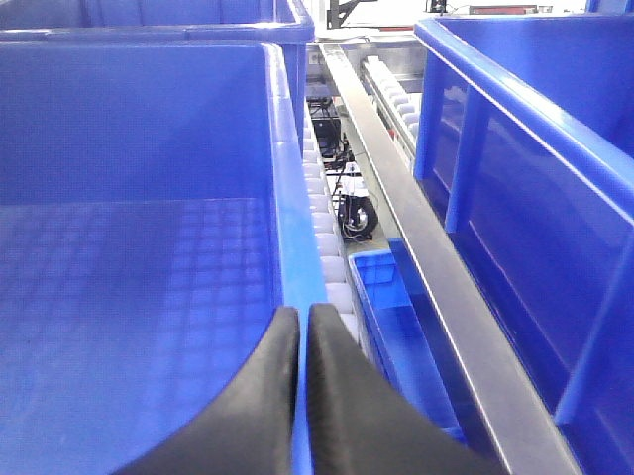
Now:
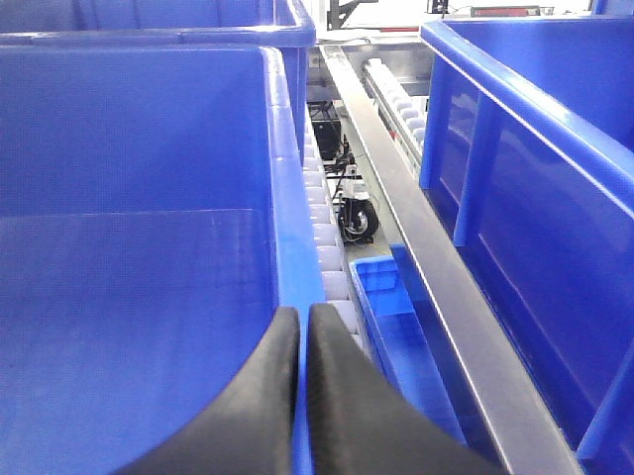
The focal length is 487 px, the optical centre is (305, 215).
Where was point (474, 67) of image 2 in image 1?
[463, 62]
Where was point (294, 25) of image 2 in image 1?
[294, 22]
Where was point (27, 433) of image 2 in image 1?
[41, 404]
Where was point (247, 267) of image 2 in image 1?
[247, 253]
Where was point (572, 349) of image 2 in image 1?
[552, 326]
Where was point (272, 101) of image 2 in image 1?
[273, 92]
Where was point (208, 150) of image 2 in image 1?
[211, 142]
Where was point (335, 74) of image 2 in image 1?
[334, 71]
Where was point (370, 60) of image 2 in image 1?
[369, 58]
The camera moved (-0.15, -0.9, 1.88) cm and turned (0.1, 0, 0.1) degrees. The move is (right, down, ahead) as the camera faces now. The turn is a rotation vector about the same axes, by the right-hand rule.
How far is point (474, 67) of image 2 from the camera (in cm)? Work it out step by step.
In image 1: (463, 62)
Lens distortion: small
Without the rotation = (463, 62) rotated by (-0.1, 0, -0.1) degrees = (463, 63)
Parallax in x = 463 - 474 = -11 px
Pixels from centre = 463 - 305 = 158 px
Depth = (focal length * move right - pixels from centre * move ahead) / parallax = (487 * (-0.15) - 158 * 1.88) / (-11) = (-73.05 - 297.04) / (-11) = -370.09 / (-11) = 33.6 cm
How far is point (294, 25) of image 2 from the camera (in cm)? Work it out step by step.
In image 1: (294, 22)
Lens distortion: small
Without the rotation = (294, 22) rotated by (-0.1, 0, -0.1) degrees = (294, 23)
Parallax in y = 23 - 25 = -2 px, too small to triangulate
Depth: about 42.7 cm
